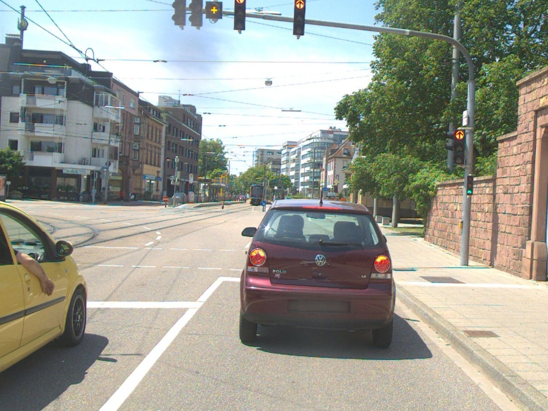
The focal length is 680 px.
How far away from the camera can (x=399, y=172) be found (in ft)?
139

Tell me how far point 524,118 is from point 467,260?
377 cm

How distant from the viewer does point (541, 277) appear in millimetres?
13002

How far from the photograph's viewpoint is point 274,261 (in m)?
6.77

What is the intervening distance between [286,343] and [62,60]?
7504 centimetres

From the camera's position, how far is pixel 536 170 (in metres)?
13.3

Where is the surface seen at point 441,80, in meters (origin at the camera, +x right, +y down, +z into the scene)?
(6.45, -4.61, 26.02)

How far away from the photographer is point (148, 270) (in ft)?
44.1

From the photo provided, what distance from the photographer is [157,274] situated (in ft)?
42.1

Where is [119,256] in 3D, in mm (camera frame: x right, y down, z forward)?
(-3554, 1126, 16072)

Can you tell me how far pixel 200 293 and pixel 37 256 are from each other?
4312mm

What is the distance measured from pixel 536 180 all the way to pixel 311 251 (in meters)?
8.21

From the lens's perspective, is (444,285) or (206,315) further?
(444,285)

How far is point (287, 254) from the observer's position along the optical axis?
6788mm

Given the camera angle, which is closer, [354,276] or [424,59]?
[354,276]

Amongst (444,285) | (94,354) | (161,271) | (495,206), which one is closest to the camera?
(94,354)

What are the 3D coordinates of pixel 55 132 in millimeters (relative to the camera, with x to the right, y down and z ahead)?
(-22282, -7071, 71371)

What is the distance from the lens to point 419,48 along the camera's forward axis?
83.3 feet

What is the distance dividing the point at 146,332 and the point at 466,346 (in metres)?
3.40

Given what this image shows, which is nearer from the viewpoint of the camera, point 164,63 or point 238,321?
point 238,321

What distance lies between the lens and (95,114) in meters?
78.2

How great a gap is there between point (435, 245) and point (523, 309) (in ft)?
43.4

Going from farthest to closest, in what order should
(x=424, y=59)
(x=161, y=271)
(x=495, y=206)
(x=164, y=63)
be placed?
(x=424, y=59) > (x=164, y=63) > (x=495, y=206) > (x=161, y=271)
